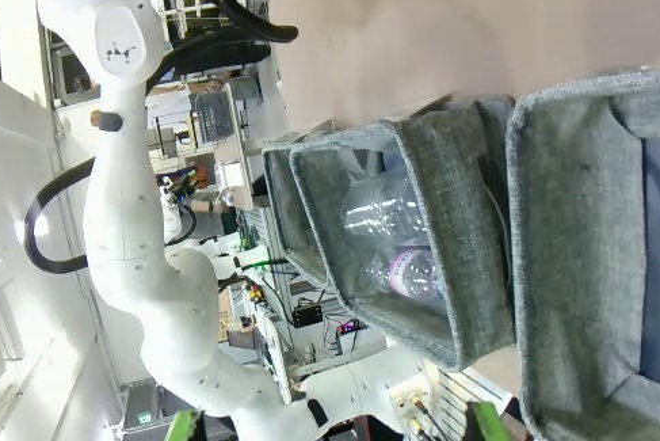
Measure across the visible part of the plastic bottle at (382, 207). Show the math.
Physical size ~ 8.3 cm
Opposite edges: (381, 174), (385, 245)
Size in the image = sqrt((385 - 381)**2 + (245 - 174)**2) = 71 px
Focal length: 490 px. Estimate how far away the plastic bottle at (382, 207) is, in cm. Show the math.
Distance = focal length * physical size / size in the image = 490 * 8.3 / 71 = 57.3 cm
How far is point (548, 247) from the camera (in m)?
0.288
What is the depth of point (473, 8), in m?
0.365
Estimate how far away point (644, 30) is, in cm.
22.1
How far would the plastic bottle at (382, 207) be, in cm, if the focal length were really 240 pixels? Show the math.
Distance = focal length * physical size / size in the image = 240 * 8.3 / 71 = 28.1 cm
